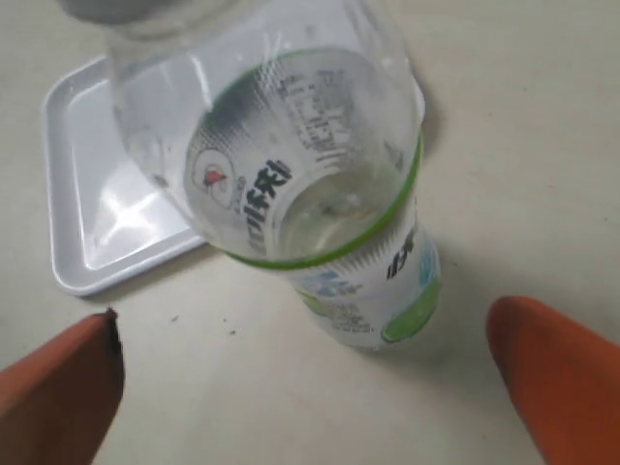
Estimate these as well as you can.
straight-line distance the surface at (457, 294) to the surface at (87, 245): 25 cm
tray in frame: yes
